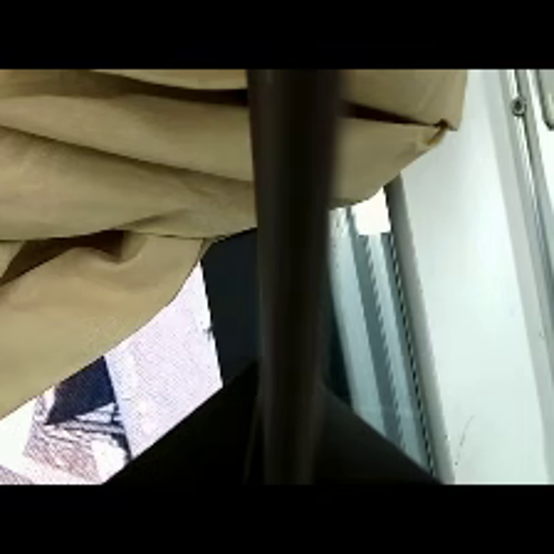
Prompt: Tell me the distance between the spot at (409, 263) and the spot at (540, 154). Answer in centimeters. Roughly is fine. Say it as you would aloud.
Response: Ten centimetres.

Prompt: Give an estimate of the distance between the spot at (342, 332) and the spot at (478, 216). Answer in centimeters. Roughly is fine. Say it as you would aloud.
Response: Ten centimetres.

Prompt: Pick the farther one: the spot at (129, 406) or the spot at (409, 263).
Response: The spot at (409, 263).

